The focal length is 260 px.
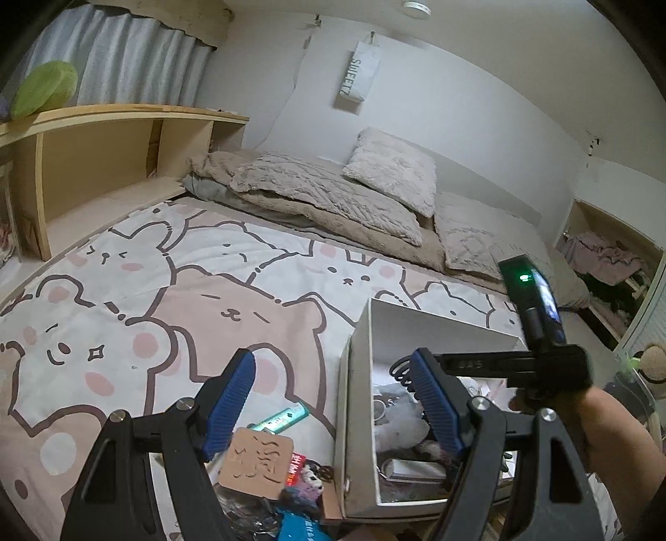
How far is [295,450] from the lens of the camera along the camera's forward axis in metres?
0.249

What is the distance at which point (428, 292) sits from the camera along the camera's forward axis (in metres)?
0.680

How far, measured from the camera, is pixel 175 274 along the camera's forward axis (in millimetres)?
428

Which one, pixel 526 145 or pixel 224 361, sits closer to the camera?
pixel 224 361

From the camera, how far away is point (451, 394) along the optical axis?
0.078 m

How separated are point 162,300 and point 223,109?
3.711 feet

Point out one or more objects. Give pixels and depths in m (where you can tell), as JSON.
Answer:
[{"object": "cut-out character", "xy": [258, 462], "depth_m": 0.198}, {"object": "white box", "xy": [358, 358]}, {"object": "blue packet", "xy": [304, 529]}, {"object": "green tube", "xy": [283, 417], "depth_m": 0.278}, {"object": "wooden shelf", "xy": [104, 158]}]

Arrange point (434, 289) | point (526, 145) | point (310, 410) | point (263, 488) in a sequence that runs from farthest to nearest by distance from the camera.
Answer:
point (526, 145)
point (434, 289)
point (310, 410)
point (263, 488)

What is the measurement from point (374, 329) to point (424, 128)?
1.090 metres

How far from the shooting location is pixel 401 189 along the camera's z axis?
900 mm

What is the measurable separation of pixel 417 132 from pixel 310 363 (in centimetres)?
114.0

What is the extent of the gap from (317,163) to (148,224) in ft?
2.189

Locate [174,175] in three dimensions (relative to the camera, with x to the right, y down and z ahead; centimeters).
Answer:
(-62.4, -43.8, 81.6)

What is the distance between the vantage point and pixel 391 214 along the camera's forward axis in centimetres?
85.2

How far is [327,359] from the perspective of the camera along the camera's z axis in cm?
39.0

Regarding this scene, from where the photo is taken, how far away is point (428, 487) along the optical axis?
7.68 inches

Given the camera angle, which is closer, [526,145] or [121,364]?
[121,364]

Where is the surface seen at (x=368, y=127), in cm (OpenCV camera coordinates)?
(17.9, -73.5, 101.6)
